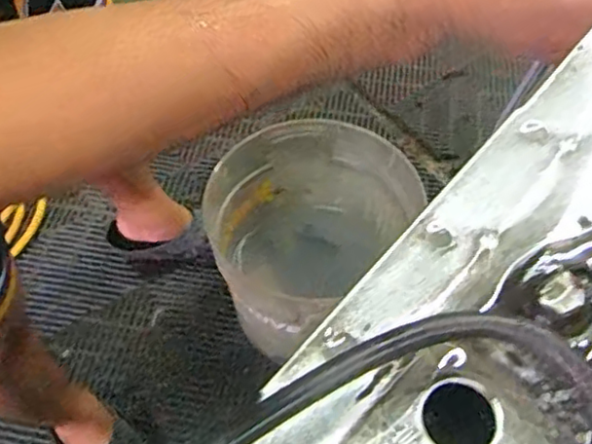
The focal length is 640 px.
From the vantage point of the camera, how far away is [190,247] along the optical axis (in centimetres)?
111.5

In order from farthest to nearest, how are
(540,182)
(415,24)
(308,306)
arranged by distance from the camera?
(308,306) → (415,24) → (540,182)

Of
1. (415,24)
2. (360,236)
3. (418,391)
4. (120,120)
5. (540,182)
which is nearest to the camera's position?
(418,391)

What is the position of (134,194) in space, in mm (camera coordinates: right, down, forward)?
(-245, -42, 982)

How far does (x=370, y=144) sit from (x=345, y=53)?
69.9 centimetres

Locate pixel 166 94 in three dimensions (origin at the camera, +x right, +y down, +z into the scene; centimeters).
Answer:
(-5.1, -5.0, 25.6)

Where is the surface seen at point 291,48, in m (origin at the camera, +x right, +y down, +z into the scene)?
(-0.002, -0.072, 0.268)

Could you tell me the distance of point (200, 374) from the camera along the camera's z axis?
3.426 feet

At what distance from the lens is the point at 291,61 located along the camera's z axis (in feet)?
0.89

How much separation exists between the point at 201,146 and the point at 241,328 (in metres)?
0.40

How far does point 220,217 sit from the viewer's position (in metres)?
0.93

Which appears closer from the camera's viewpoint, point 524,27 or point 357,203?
point 524,27

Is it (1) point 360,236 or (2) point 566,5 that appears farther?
(1) point 360,236

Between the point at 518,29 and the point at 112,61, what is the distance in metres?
0.17

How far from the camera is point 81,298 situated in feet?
3.65

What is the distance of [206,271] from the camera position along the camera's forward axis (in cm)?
112.0

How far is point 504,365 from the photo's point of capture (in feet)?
0.53

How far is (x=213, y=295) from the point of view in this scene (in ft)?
3.65

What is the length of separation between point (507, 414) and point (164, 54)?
18.4cm

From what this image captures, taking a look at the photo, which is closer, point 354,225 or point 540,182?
point 540,182

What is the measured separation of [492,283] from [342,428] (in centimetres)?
5.5

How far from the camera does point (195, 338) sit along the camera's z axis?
1081mm

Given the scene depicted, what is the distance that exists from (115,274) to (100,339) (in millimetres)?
133
